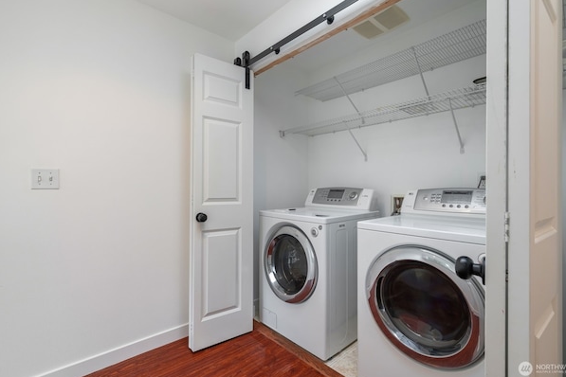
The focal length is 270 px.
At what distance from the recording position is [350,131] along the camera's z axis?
2.38 meters

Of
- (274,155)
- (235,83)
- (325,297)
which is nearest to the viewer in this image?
(325,297)

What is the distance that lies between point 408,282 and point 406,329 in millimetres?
231

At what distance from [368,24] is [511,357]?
6.39 feet

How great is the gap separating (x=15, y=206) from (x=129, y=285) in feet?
2.48

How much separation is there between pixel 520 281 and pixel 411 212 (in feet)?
4.13

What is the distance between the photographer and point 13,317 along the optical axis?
1416 mm

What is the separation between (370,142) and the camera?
2.32m

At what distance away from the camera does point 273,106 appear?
2579 millimetres

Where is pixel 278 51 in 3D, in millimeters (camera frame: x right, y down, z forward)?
(-31, -938, 1799)

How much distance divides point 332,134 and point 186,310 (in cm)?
199

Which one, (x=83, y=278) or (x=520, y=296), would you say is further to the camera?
(x=83, y=278)

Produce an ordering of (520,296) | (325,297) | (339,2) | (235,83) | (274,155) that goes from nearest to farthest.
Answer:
(520,296) → (339,2) → (325,297) → (235,83) → (274,155)

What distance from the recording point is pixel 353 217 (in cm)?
187

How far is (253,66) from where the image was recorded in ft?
6.82

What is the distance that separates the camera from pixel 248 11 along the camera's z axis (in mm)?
1855

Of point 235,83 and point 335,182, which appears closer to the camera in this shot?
point 235,83

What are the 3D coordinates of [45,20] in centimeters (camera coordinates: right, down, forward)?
(-132, -94, 148)

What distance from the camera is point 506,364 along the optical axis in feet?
1.85

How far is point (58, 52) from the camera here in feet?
4.97

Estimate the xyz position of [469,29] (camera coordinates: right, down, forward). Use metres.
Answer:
(1.04, -0.89, 1.45)

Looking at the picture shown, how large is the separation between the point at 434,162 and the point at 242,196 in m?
1.46

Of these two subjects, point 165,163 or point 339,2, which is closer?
point 339,2
